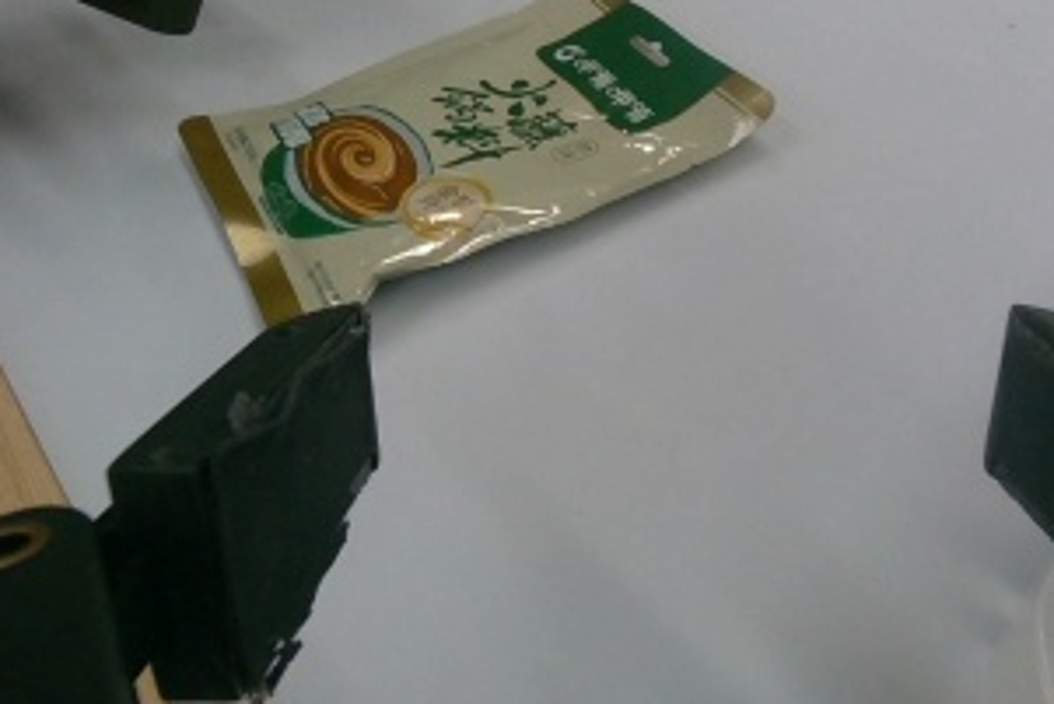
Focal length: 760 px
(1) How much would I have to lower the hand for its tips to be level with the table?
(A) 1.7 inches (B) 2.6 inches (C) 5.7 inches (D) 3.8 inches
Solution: (D)
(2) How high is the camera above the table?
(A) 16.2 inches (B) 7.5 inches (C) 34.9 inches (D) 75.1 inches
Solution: (B)
